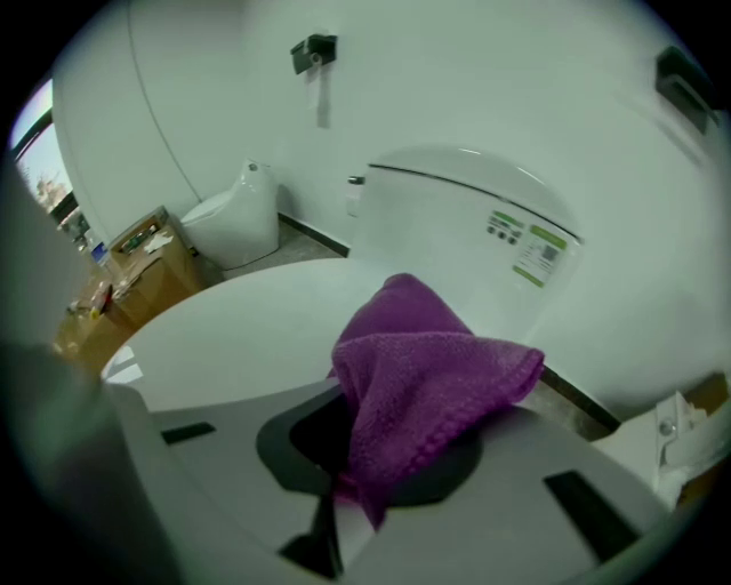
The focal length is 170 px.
How far does the cloth at pixel 428,377 lie from the point of view of this shot? Tell me briefly.
Maybe 65 mm.
If I'm looking through this camera, how far away is the point at 294,399? Tell me briefly.
About 69 mm from the camera.
What depth would a depth sensor at the camera report for the point at 305,144? Answer in a sentence.
I'd say 741 mm.
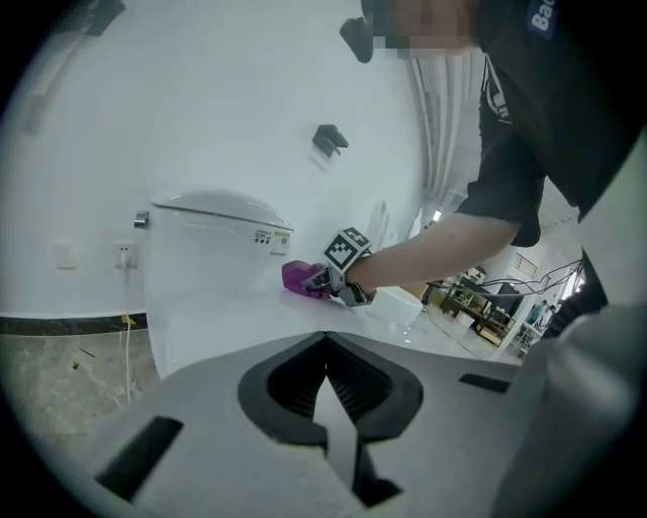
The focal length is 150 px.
How far does the cloth at pixel 301,276 lie from the point of view of this shot? Tell me briefly.
Maybe 400 mm.
If I'm looking through this camera, how far away is the point at 311,160? Tell me briefly.
About 721 mm from the camera.
What depth would a depth sensor at the camera report for the point at 259,246? Answer in a sentence.
I'd say 395 mm.
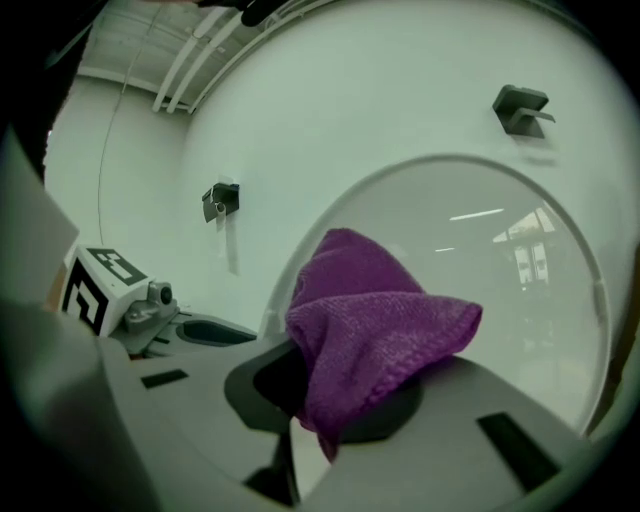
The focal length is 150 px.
How far does the point at 254,297 lie from the point of view of this shot? Tell me briefly.
Maybe 593 mm.
If I'm looking through this camera, how far away is the point at 280,158? Tell me briefly.
About 474 mm from the camera.
What depth would a depth sensor at the camera report for the point at 261,356? Answer in a sentence.
I'd say 62 mm.
